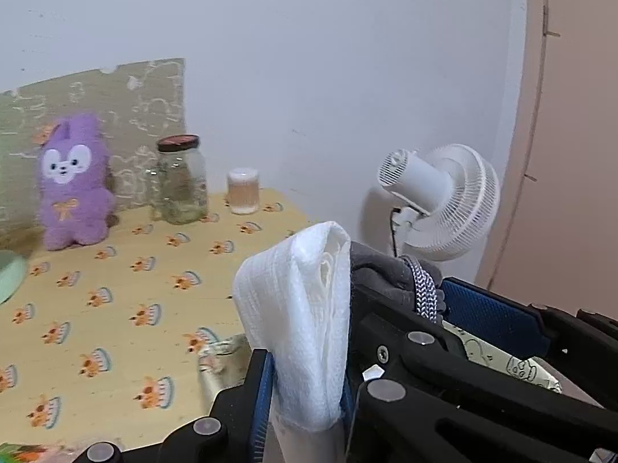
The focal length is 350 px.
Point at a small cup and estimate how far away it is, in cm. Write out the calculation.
Location: (244, 190)
Endpoints: (242, 168), (242, 214)
Apparent span = 214 - 168 = 46 px
True span: about 8.3 cm
Depth = focal length * true span / apparent span = 350 * 8.3 / 46 = 63.2 cm
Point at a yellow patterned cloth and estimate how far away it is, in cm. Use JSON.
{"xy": [80, 326], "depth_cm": 35.1}
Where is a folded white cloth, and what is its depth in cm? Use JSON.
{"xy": [297, 304], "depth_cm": 8.9}
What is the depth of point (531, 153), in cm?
95.0
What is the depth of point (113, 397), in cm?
27.8
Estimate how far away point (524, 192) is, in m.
1.02
